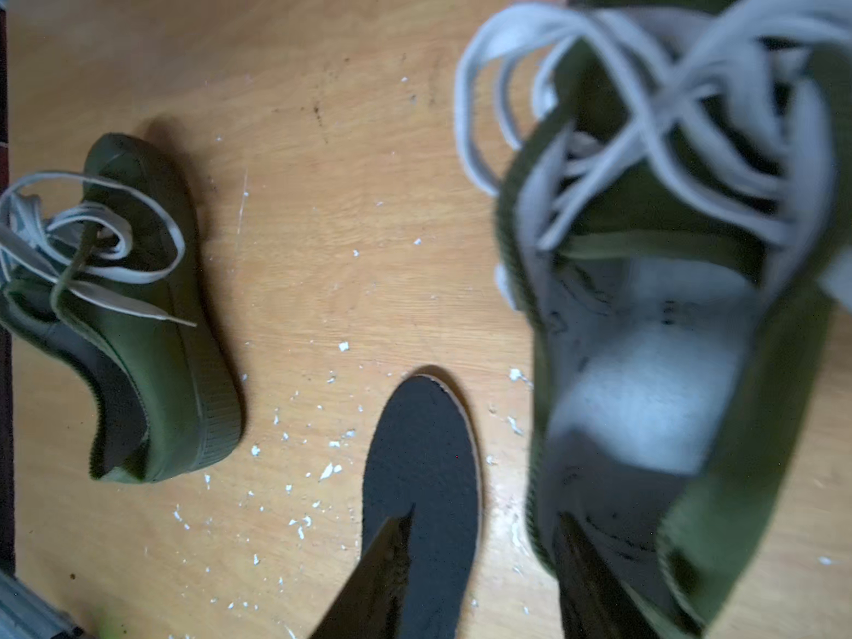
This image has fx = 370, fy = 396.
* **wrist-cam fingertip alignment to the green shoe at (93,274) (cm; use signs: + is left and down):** 23.8, -1.1
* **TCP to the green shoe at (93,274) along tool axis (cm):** 15.6
